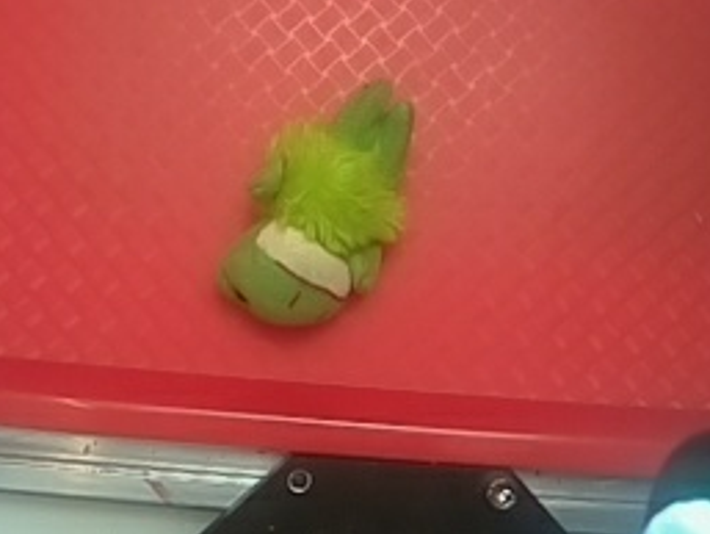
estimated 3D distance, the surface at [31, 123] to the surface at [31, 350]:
73 millimetres
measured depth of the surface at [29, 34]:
287 millimetres
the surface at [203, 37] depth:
290 millimetres
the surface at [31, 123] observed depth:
287 millimetres
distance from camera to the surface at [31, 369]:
285 millimetres
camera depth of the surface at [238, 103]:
290 millimetres
